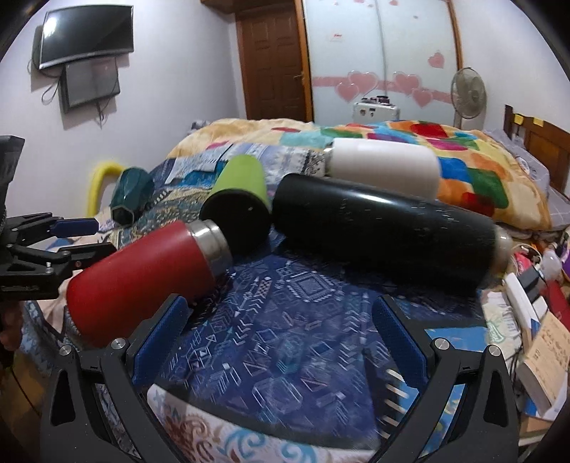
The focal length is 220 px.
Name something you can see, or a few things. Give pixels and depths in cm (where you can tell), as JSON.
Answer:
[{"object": "black flask", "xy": [385, 228], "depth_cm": 14.2}, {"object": "colourful quilt", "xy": [463, 167]}]

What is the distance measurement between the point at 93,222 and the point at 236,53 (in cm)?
300.3

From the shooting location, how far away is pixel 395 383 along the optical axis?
0.093 m

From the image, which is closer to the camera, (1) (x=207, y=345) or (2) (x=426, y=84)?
(1) (x=207, y=345)

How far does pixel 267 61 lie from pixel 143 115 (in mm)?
1772

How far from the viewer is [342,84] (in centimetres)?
160.8

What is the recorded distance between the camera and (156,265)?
12.1 cm

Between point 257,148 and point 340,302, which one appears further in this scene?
point 257,148

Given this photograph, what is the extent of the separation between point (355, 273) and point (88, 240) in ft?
1.233

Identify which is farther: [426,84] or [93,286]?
[426,84]

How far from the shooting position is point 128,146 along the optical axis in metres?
1.137

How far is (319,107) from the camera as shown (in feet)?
5.947

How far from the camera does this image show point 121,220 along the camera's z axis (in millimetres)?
279

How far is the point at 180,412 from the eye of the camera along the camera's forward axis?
0.278 ft

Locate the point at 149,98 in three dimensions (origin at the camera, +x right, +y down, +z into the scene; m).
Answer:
(-0.956, -1.021, 1.187)

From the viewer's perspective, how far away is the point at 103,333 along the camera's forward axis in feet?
0.315

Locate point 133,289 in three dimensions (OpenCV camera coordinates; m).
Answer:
(-0.088, 0.033, 0.110)

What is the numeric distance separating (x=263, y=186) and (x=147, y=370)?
0.629 feet
